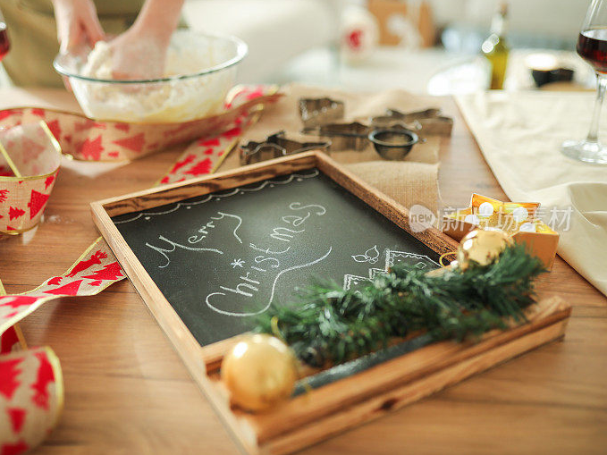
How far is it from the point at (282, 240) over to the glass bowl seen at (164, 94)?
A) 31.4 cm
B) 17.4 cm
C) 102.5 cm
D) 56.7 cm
A)
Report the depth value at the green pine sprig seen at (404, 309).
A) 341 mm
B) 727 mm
B)
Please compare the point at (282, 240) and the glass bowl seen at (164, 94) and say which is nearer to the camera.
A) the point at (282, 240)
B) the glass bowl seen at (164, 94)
A)
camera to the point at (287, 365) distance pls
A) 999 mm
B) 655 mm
B)
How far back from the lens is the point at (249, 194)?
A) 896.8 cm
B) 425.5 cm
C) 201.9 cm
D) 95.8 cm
D)
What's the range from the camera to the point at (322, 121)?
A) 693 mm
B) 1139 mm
B)
